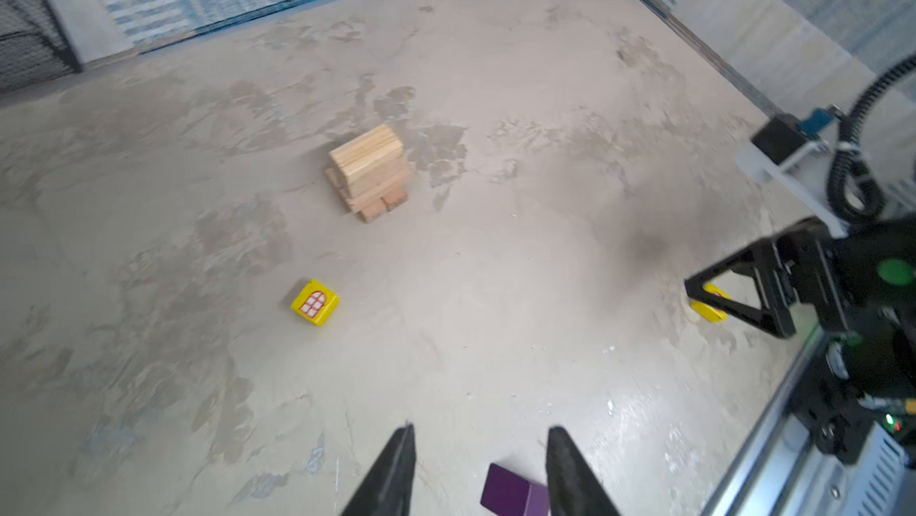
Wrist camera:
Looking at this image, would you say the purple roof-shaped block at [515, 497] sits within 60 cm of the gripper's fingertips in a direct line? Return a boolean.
True
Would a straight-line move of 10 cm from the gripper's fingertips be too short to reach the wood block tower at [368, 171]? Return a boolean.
True
